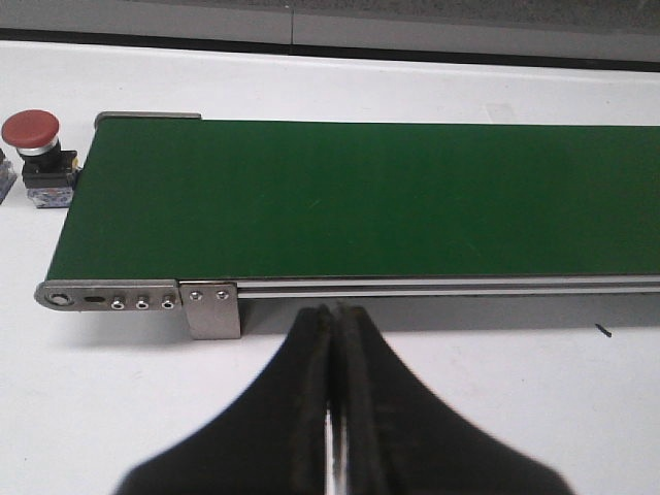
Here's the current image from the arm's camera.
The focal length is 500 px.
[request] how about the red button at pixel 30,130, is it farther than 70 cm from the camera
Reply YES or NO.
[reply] NO
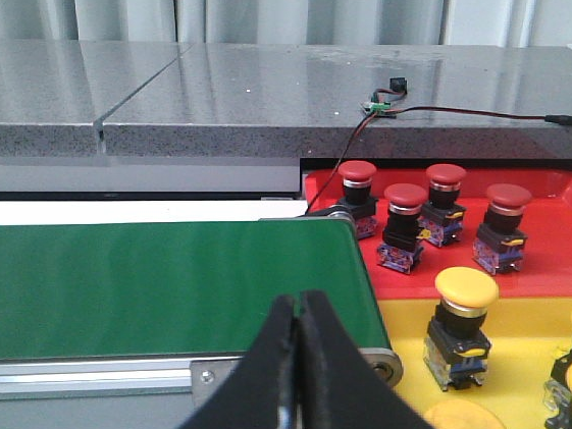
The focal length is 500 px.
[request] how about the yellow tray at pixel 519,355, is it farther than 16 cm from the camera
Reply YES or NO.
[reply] YES
